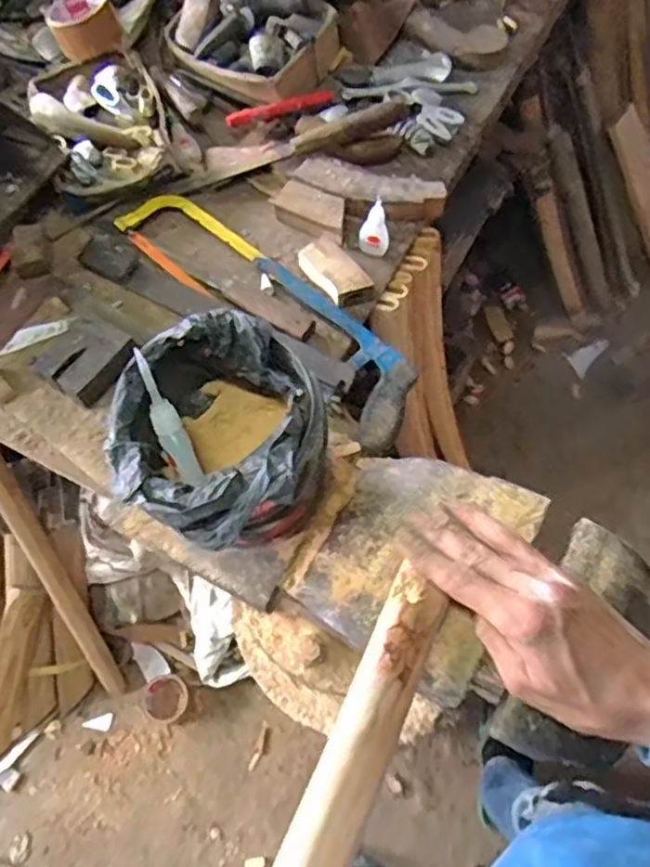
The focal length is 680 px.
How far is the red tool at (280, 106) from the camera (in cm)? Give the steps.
Edges: (226, 123), (335, 96)
True size across the view ≈ 14.6 cm
Size in pixels = √((335 − 226)² + (123 − 96)²) = 112 px
Distance = focal length × true size ÷ size in pixels = 680 × 14.6 ÷ 112 = 88.6 cm
